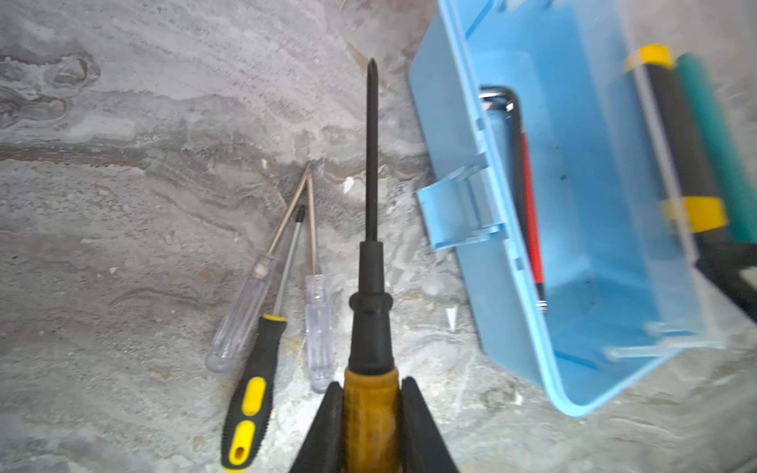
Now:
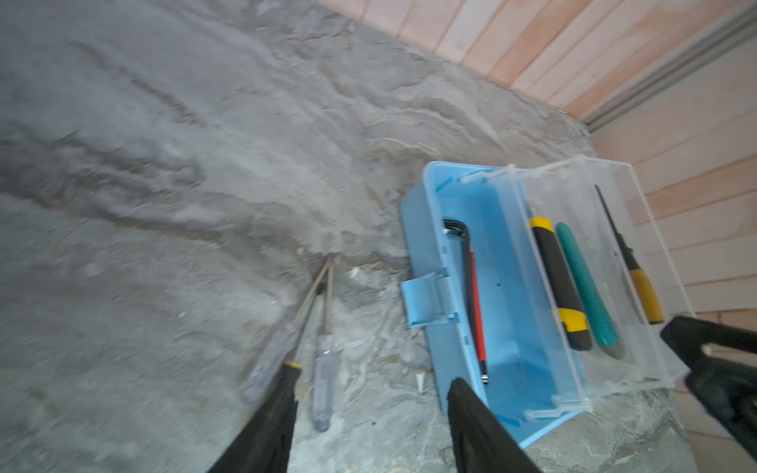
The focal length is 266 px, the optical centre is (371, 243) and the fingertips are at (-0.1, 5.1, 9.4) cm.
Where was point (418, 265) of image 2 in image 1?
[442, 161]
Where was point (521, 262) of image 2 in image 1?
[612, 131]
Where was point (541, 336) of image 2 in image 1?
[639, 242]
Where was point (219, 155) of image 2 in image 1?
[114, 30]
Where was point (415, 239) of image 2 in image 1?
[435, 124]
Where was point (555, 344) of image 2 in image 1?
[662, 252]
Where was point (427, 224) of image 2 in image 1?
[453, 94]
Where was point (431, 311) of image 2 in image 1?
[462, 226]
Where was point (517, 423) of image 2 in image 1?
[592, 363]
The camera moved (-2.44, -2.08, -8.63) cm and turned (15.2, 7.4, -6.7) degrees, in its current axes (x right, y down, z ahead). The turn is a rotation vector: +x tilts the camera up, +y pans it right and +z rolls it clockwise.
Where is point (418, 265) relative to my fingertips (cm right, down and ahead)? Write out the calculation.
In image 1: (442, 161)
Lens distortion: small, but non-square pixels can throw off triangulation
Depth: about 30.6 cm
Right of the camera: about 5.5 cm
Down from the camera: about 2.3 cm
From the fingertips = (right, down, depth) - fingertips = (5.5, 2.3, 30.6) - (-0.1, 5.1, 9.4) = (5.6, -2.8, 21.2) cm
Between the fingers? no
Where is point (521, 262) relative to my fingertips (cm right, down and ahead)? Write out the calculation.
In image 1: (612, 131)
Lens distortion: small
Without the rotation = (612, 131) rotated by (-15.2, -7.4, 6.7) degrees = (551, 236)
Parallax in x = 551 - 521 = 30 px
Pixels from centre = 551 - 371 = 180 px
Depth = (focal length * move right - pixels from centre * move ahead) / parallax = (266 * (-2.44) - 180 * (-8.63)) / 30 = (-649.04 - (-1553.4)) / 30 = 904.36 / 30 = 30.1 cm
Right of the camera: about 17.1 cm
Down from the camera: about 2.0 cm
From the fingertips = (right, down, depth) - fingertips = (17.1, 2.0, 30.1) - (-0.1, 5.1, 9.4) = (17.2, -3.1, 20.7) cm
Between the fingers? no
